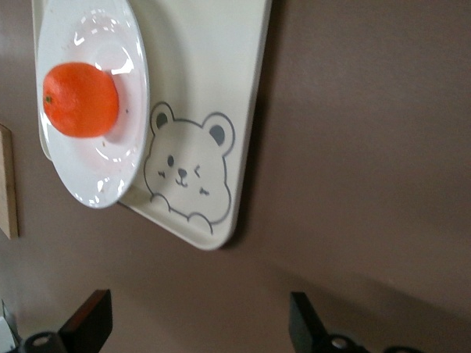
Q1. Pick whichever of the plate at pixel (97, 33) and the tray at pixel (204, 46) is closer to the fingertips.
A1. closer: the tray

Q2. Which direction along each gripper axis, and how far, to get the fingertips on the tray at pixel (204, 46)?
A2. Move the gripper 3mm to the left, 161mm up and 89mm forward.

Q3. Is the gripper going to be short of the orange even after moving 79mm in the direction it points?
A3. Yes.

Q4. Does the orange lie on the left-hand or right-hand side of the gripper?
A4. Left, that's it.

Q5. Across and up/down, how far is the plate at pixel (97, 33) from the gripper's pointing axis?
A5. Shift 123mm to the left and 208mm up.

